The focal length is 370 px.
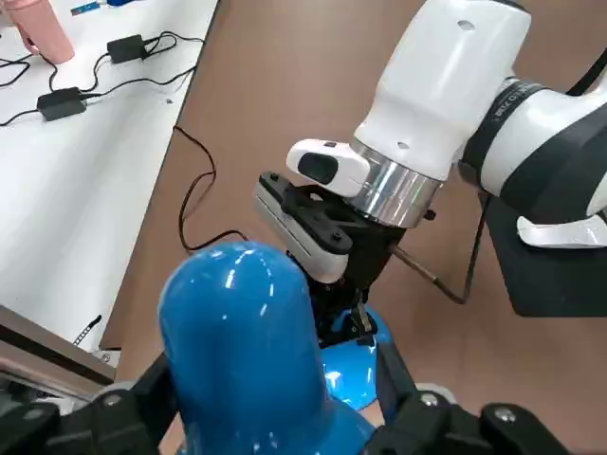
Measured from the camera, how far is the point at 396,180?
28.7 centimetres

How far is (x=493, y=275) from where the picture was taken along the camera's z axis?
474 millimetres

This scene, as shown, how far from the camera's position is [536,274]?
0.468 meters

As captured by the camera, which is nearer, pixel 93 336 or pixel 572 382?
pixel 572 382

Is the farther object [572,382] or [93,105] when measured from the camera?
[93,105]

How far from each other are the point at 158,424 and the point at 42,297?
0.529 m

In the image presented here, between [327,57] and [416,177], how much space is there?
63.0 cm

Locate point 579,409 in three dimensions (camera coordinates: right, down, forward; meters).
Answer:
(0.283, 0.184, 0.378)

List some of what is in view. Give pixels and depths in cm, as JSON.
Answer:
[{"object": "lampshade", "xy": [242, 332], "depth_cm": 10.8}]

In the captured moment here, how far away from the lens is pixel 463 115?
0.866ft

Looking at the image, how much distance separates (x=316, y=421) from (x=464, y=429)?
1.90 inches

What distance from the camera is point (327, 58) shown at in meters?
0.809

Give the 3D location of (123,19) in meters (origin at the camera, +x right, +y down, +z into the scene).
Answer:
(-0.526, -0.619, 1.057)

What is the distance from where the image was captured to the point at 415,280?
0.481 metres

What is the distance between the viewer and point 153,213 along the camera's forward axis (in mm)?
593

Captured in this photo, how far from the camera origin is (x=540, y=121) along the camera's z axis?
268mm

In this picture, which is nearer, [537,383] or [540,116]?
[540,116]

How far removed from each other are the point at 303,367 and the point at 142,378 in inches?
1.97
